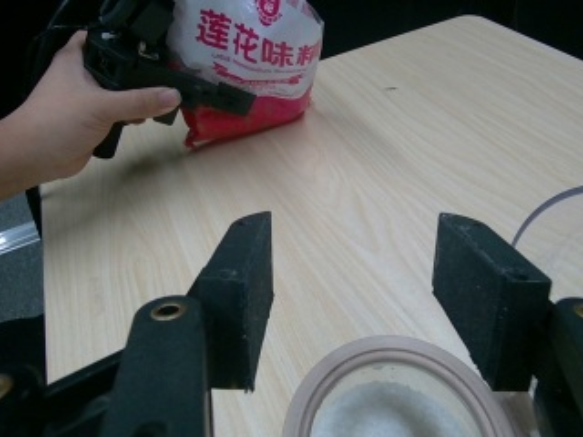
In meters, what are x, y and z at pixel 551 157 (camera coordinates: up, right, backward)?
(0.055, 0.232, -0.336)

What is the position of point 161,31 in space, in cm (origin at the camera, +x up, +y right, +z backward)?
(13.9, -9.6, -30.0)

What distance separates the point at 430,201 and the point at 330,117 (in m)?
0.15

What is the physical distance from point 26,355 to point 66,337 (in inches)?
4.55

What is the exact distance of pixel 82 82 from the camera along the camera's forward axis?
299 millimetres

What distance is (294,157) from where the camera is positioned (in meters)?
0.38

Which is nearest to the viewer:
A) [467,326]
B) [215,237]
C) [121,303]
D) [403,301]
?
[467,326]

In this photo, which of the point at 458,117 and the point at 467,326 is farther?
the point at 458,117

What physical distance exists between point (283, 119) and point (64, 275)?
0.784 feet

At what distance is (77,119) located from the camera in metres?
0.30

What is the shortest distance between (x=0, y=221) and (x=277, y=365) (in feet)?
5.08

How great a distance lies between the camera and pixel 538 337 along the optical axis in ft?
0.23

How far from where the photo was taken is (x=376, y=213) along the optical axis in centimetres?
32.0

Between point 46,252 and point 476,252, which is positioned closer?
point 476,252

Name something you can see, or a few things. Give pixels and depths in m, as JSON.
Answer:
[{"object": "open jar", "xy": [396, 390], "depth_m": 0.151}]

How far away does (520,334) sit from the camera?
7.1 cm

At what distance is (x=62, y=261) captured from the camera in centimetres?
33.3

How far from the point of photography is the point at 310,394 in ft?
0.47
